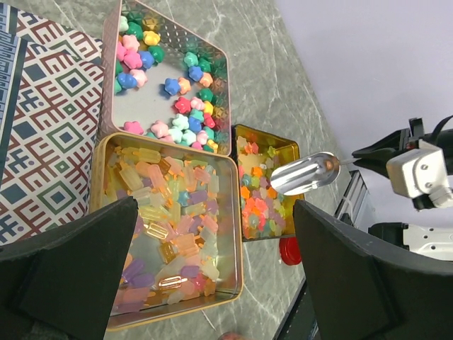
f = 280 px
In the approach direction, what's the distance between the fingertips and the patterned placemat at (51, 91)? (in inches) 6.4
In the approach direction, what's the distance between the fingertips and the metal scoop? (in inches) 8.1
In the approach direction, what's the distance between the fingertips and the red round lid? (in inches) 5.0
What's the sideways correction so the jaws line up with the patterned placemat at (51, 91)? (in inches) left: 7.0
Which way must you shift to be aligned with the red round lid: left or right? right
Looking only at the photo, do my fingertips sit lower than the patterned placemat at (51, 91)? yes
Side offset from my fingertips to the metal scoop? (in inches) right: 5.7
